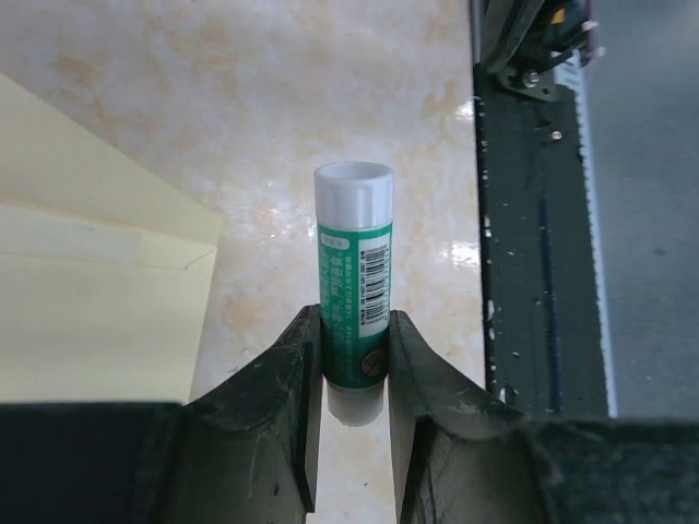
depth from camera for the green glue stick at [355, 283]
In cm, please. Roughly is fine. Approximately 12 cm
depth from camera for the point at [244, 342]
In cm, please. Roughly is fine. Approximately 27 cm
depth from camera for the point at [20, 379]
In cm, please. Roughly is fine. Approximately 22 cm
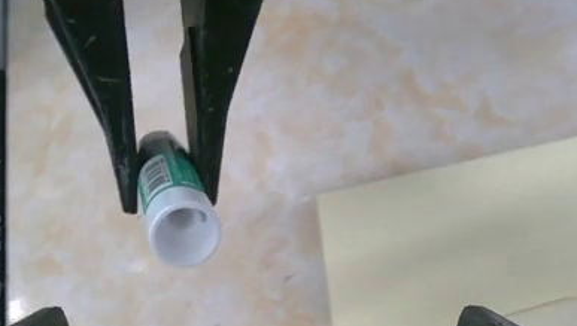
depth from camera for the glue stick at [173, 207]
In cm, please. Roughly is fine. Approximately 17 cm
depth from camera for the point at [330, 298]
In cm, please. Roughly is fine. Approximately 33 cm
depth from camera for the point at [90, 234]
In cm, please. Roughly is fine. Approximately 39 cm
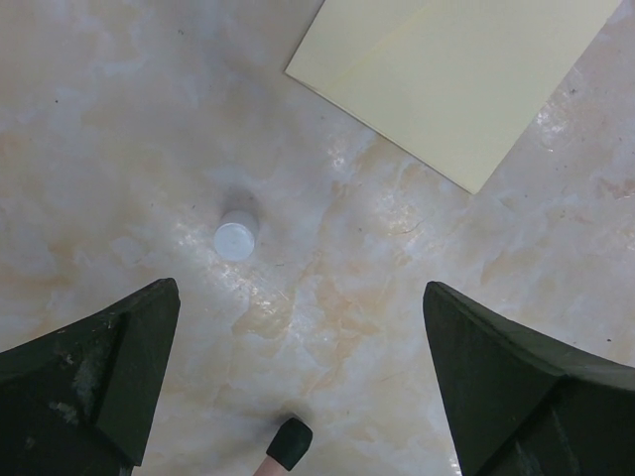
depth from camera for the small white cap at [234, 238]
In cm, please. Roughly is fine. Approximately 20 cm
depth from camera for the point at [207, 441]
In cm, please. Roughly is fine. Approximately 26 cm
depth from camera for the point at [171, 251]
In cm, please. Roughly is fine. Approximately 22 cm
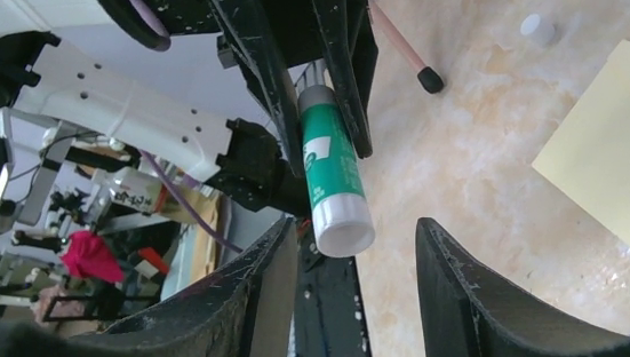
depth from camera for the stick at [335, 173]
In cm, please. Roughly is fine. Approximately 17 cm
depth from camera for the point at [553, 49]
In cm, please. Roughly is fine. Approximately 38 cm
depth from camera for the point at [364, 244]
In cm, please. Roughly is fine. Approximately 16 cm
